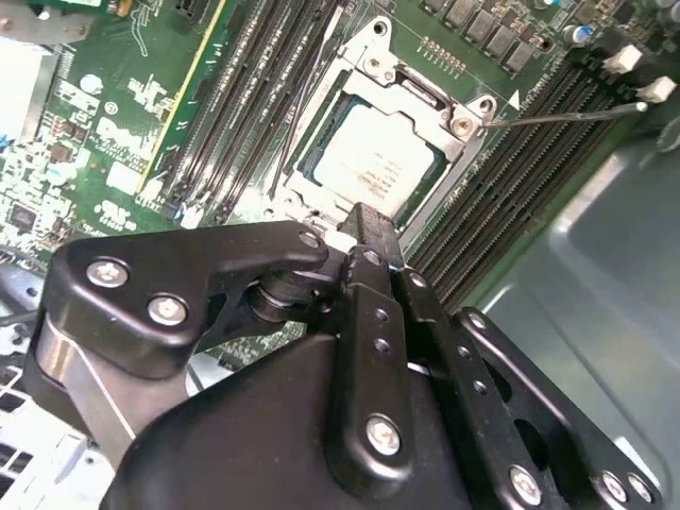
Q: The surface at (384, 96) vs the surface at (175, 334): is the first one farther from the camera?
Options: Yes | No
A: Yes
Q: Estimate how far from the lens the cpu at (372, 159) is.
Options: 1.082 meters | 0.337 meters | 0.603 meters | 0.188 meters
A: 0.188 meters
Q: How far does the surface at (676, 306) lie from the point of view of this shot?
Options: 0.097 meters | 0.068 meters | 0.138 meters
A: 0.138 meters
Q: how much farther is the surface at (494, 353) compared to the surface at (171, 278)
Options: 0.032 meters | 0.019 meters | 0.055 meters
A: 0.032 meters
